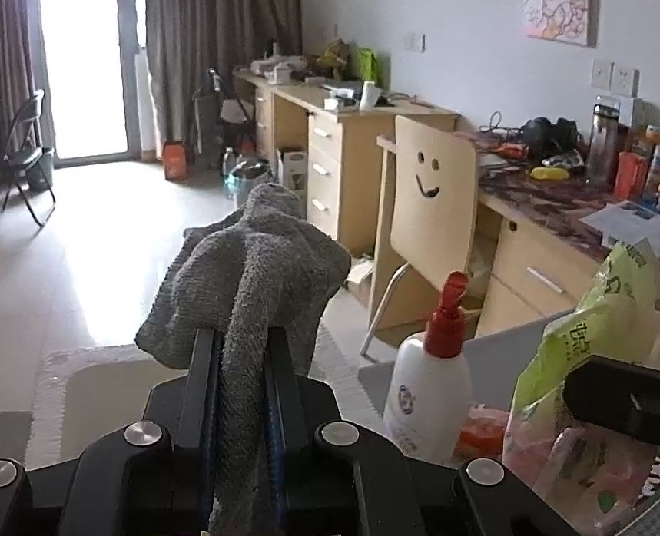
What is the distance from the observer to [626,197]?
1.02m

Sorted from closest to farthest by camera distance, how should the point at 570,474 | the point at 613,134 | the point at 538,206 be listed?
the point at 570,474 < the point at 538,206 < the point at 613,134

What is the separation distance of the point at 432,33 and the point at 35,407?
207.2 cm

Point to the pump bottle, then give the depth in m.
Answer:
(432,392), 0.288 m

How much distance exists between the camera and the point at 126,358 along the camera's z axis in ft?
0.79

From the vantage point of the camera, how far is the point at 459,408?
294 mm

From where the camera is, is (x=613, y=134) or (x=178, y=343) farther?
(x=613, y=134)

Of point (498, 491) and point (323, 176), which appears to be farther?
point (323, 176)

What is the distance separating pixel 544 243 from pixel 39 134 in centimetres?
312.0

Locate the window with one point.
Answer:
[82, 8]

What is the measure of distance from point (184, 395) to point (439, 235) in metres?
1.12

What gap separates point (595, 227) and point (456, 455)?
0.67 metres

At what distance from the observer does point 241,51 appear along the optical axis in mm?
3148

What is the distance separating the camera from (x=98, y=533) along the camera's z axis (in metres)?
0.06

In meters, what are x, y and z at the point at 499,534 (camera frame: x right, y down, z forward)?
(0.028, 0.041, 0.062)

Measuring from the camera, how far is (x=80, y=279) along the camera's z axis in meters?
1.88

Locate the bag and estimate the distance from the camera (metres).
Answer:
[589,339], 0.128 metres

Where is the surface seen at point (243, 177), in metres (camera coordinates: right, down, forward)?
(-0.441, -0.462, 2.373)

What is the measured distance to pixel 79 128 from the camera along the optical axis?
3065mm

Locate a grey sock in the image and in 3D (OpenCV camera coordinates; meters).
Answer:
(247, 292), at (-0.020, 0.006, 0.118)

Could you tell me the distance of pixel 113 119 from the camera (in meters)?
3.15
